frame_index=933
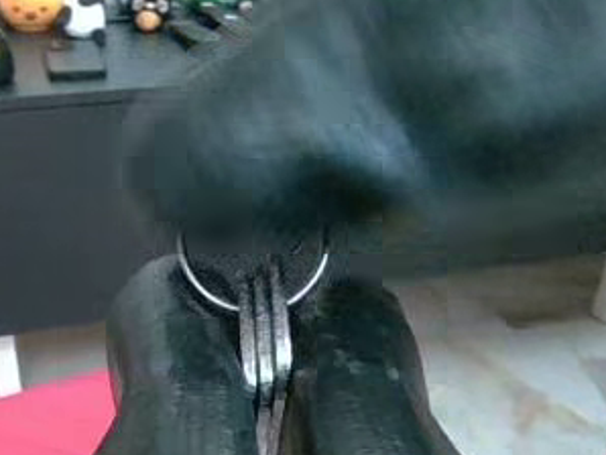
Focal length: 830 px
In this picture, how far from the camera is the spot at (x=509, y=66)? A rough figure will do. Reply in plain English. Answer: Close to 80 millimetres.
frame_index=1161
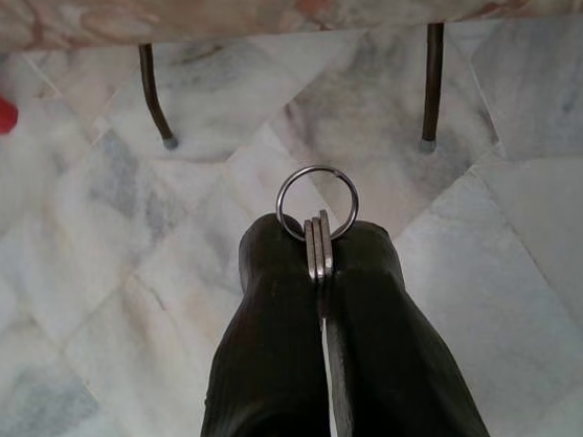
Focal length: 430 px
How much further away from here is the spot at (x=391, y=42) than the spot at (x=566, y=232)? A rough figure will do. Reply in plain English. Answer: The spot at (x=391, y=42) is 136 millimetres farther back.
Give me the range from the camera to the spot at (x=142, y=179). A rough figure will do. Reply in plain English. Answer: 828 millimetres from the camera.
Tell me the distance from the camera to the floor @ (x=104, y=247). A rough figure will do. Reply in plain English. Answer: Close to 812 millimetres.
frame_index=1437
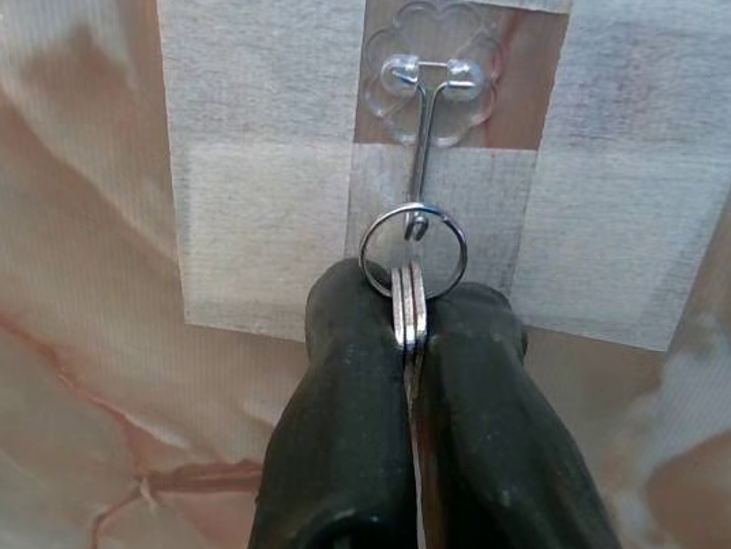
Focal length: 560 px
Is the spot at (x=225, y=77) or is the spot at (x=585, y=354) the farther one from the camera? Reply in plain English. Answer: The spot at (x=585, y=354), I'd say.
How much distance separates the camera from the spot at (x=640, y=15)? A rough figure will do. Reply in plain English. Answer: The camera is 81 millimetres from the spot at (x=640, y=15).
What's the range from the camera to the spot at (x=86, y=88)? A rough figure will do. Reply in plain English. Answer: Approximately 93 millimetres.
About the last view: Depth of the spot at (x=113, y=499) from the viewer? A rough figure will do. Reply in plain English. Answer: Estimated at 150 millimetres.
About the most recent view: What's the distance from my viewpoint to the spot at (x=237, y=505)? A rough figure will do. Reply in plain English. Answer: Approximately 147 millimetres.
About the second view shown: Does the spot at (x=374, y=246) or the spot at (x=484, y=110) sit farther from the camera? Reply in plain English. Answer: The spot at (x=484, y=110) is more distant.
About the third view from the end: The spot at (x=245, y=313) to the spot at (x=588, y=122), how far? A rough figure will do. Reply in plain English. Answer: 38 millimetres or so.
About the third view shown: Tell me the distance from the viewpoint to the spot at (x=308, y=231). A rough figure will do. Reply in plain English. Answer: Its depth is about 102 millimetres.
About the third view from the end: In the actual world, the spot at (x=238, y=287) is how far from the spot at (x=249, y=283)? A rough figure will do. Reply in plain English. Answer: They're about 1 millimetre apart.
